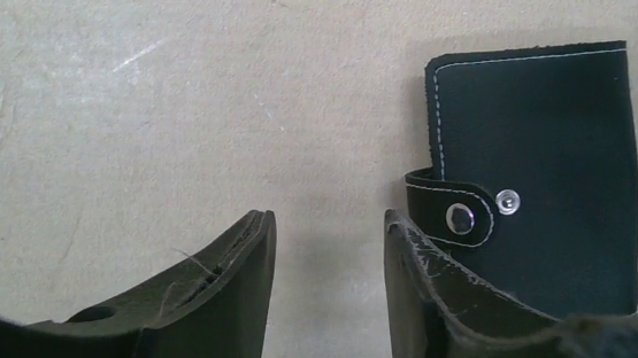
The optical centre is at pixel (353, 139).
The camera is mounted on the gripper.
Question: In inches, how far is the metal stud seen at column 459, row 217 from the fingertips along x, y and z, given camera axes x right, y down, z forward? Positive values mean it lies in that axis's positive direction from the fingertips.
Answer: (1.7, 0.1, 0.7)

